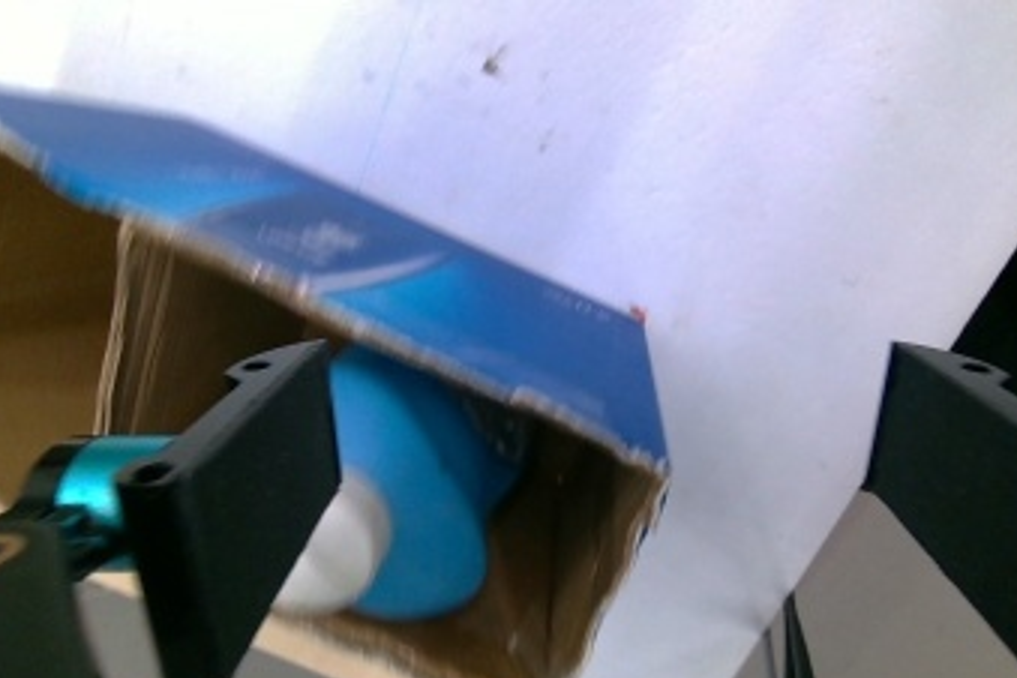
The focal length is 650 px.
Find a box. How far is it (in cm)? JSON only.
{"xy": [133, 250], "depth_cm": 16.3}
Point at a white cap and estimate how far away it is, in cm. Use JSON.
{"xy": [337, 568], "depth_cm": 15.7}
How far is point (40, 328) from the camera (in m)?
0.28
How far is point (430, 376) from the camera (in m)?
0.19
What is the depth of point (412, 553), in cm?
17.4
